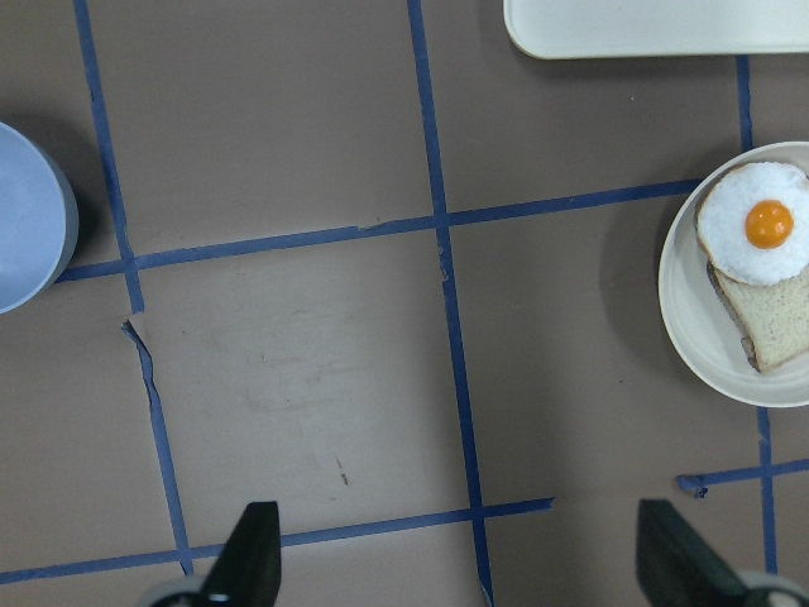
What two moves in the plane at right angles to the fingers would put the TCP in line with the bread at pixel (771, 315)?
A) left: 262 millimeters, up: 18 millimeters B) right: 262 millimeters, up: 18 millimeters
B
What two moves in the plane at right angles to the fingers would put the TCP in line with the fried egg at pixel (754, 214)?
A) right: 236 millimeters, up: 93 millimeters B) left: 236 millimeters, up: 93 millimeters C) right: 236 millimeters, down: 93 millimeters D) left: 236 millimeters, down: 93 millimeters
A
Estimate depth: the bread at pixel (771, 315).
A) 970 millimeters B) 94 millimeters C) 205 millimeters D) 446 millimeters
D
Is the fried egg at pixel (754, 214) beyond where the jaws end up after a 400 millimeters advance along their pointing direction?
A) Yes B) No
B
